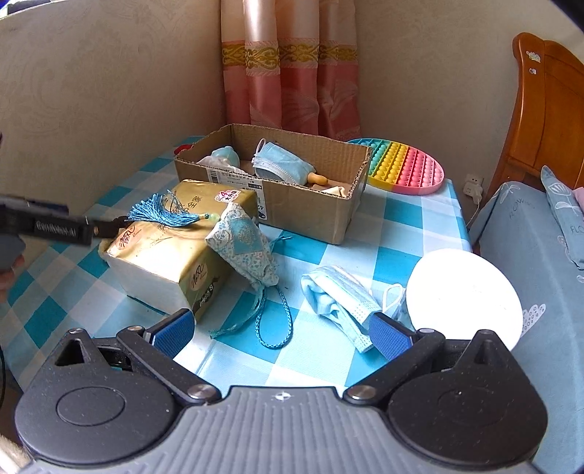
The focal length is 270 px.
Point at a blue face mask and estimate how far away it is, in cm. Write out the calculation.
Pixel: (272, 162)
Opposite edges: (254, 154), (307, 179)
Span in the image = √((307 − 254)² + (179 − 154)²) = 59 px
Real span ≈ 8.3 cm
Depth = focal length × real span ÷ span in the image = 270 × 8.3 ÷ 59 = 38.0 cm
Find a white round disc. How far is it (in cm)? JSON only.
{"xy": [457, 293], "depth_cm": 15.7}
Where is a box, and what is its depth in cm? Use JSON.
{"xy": [317, 214], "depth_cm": 27.7}
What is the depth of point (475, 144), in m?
0.86
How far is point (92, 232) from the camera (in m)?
0.19
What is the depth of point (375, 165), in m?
0.42
